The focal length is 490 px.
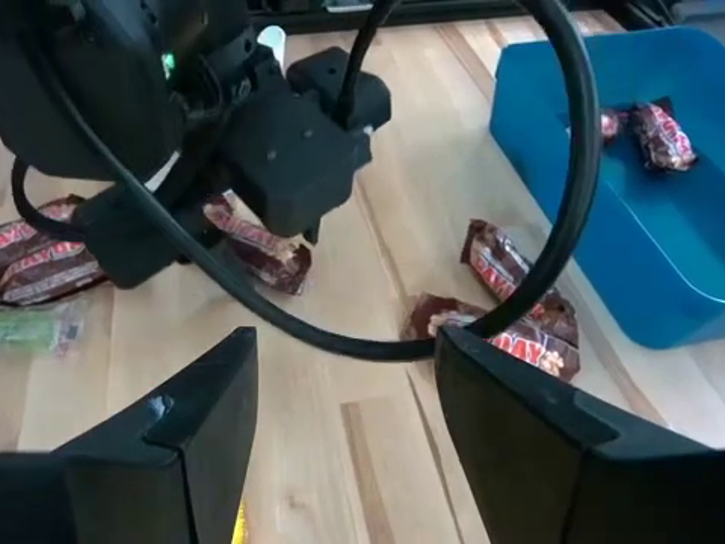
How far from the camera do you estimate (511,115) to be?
0.40m

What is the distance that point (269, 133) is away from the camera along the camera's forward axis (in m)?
0.21

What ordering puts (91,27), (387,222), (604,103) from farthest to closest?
(604,103) > (387,222) > (91,27)

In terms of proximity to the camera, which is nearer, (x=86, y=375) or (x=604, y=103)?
(x=86, y=375)

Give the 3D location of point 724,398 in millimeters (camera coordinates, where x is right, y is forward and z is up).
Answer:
(210, 308, -74)

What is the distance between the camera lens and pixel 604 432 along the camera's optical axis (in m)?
0.07

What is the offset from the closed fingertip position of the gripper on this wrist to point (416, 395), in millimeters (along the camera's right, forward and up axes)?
(30, 181, -53)

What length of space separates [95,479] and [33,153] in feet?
0.50

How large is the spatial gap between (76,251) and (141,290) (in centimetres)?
4.7

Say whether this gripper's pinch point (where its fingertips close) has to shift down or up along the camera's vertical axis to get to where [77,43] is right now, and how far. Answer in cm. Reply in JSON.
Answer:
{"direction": "up", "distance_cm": 8.1}

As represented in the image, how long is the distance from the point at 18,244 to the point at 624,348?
0.39m

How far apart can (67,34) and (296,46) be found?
41.4 centimetres

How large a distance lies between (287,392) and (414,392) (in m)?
0.07

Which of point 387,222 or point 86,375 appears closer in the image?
point 86,375

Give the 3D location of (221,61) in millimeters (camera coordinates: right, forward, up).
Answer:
(-60, 205, 90)

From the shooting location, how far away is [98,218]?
0.23 meters

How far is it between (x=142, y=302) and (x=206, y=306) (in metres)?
0.04

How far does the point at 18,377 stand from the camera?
0.890 feet

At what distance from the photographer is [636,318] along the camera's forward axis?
0.32 meters

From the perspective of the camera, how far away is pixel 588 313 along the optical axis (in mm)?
336

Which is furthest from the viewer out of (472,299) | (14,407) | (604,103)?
(604,103)

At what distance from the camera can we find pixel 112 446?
55 millimetres

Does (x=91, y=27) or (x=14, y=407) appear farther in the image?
(x=14, y=407)

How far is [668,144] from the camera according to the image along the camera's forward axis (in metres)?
0.41

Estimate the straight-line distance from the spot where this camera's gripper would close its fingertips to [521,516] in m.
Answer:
0.04

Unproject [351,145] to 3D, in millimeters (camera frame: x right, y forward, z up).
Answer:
(-5, 213, 54)

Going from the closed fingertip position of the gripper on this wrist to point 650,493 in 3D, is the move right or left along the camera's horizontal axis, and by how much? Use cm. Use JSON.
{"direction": "right", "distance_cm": 3.1}
